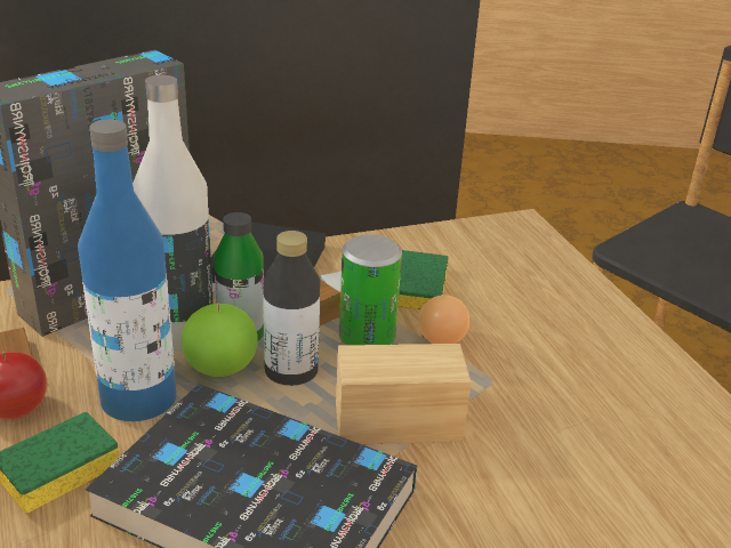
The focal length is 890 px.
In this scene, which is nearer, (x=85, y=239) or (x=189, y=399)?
(x=85, y=239)

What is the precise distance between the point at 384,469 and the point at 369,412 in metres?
0.069

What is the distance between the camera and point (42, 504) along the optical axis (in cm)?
80.3

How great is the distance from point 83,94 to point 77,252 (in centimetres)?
18.0

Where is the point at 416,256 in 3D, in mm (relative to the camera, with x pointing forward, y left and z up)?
(1154, -66, 23)

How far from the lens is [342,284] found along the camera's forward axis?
3.247 ft

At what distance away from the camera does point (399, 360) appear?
2.876 ft

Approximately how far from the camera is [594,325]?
3.548 ft

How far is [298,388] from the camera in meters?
0.956

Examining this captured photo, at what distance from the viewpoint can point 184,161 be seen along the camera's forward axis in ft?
2.975

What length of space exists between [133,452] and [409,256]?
467mm

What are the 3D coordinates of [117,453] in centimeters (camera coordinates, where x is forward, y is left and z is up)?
(84.0, 23.1, -16.8)

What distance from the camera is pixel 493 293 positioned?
1.132m

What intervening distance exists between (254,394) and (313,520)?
217 mm

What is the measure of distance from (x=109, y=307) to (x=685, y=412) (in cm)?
60.7

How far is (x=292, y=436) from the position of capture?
845 mm

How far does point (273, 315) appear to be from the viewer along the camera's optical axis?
3.011ft

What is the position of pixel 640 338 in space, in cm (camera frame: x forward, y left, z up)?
(106.3, -33.3, -7.8)

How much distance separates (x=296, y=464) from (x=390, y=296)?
24.0 cm
